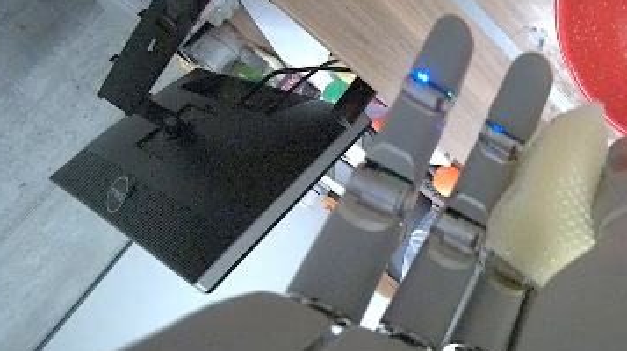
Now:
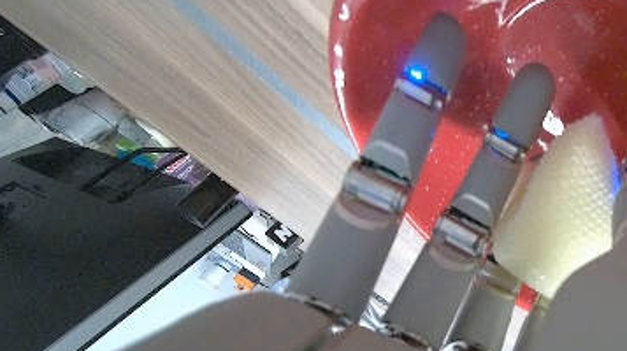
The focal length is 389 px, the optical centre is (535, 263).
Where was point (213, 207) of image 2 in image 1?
[357, 110]
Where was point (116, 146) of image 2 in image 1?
[239, 74]
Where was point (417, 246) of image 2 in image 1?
hidden
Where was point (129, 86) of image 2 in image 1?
[310, 6]
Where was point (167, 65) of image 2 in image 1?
out of view
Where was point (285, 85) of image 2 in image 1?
out of view
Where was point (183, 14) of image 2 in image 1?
out of view
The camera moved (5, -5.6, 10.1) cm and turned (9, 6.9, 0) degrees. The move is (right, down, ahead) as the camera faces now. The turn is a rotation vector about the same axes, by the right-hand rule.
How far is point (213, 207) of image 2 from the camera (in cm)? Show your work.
Match in image 1: (357, 110)
Lens distortion: small, but non-square pixels can throw off triangulation
Depth by eye ~ 47.0 cm
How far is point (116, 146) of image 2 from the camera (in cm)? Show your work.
Match in image 1: (239, 74)
Lens distortion: small, but non-square pixels can throw off triangulation
Depth by eye ~ 84.6 cm
